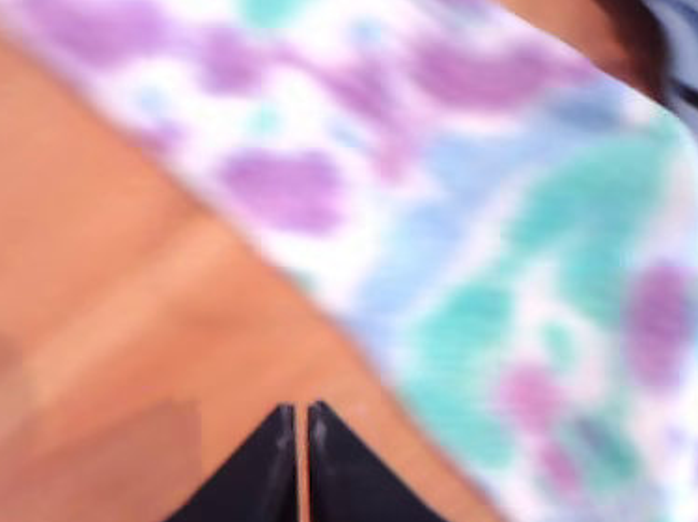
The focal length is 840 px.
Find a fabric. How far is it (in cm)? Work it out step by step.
Position in the image: (482, 204)
Edges: (266, 255), (507, 13)
Span in pixels = sqrt((507 - 266)**2 + (255 - 13)**2) = 342 px
Physical span ~ 7.4 cm
Distance from the camera = focal length * physical span / span in pixels = 840 * 7.4 / 342 = 18.2 cm
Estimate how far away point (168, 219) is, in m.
0.18
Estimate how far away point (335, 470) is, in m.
0.10
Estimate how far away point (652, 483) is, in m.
0.19
